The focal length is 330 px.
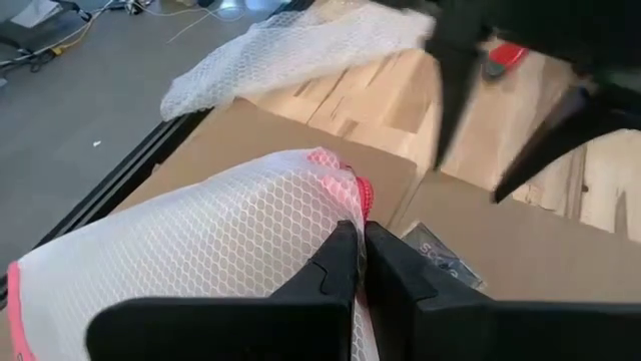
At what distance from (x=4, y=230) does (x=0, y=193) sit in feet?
0.95

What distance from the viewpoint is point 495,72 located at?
0.41m

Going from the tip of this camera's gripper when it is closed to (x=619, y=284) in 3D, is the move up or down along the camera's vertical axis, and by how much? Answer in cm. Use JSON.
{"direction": "down", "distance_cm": 5.9}

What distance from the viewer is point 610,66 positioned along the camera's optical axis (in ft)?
0.44

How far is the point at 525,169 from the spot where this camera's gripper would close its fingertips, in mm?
117

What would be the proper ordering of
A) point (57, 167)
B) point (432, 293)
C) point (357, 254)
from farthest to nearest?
point (57, 167) > point (357, 254) > point (432, 293)

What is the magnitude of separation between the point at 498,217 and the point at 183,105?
0.39 m

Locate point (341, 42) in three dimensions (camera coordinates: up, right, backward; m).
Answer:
(0.207, 0.026, -0.477)

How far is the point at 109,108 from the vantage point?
204.3 centimetres

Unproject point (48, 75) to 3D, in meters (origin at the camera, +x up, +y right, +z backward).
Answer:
(0.799, -2.038, -2.379)

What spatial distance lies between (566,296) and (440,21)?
0.763 feet

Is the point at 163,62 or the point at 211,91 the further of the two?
the point at 163,62

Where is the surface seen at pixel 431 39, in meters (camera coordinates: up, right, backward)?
(0.072, 0.054, -0.162)

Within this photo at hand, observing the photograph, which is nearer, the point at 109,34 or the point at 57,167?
the point at 57,167

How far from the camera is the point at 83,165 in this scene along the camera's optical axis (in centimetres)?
177.7

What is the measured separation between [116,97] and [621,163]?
249.2 centimetres

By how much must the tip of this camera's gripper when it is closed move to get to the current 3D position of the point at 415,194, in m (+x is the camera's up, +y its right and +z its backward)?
(0.009, 0.080, -0.212)

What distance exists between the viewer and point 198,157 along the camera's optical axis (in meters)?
0.38

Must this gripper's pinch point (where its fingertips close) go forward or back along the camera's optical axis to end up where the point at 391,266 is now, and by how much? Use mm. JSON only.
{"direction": "back", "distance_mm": 36}

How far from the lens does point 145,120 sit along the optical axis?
192.9 cm

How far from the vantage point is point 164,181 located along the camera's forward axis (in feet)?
1.20

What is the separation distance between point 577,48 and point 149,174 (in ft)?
1.32

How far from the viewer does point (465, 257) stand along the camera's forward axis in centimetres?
27.8

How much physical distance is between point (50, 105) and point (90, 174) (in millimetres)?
861

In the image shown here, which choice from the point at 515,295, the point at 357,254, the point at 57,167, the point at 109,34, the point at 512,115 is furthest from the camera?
the point at 109,34

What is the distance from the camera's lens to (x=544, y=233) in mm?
282

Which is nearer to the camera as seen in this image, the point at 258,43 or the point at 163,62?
the point at 258,43
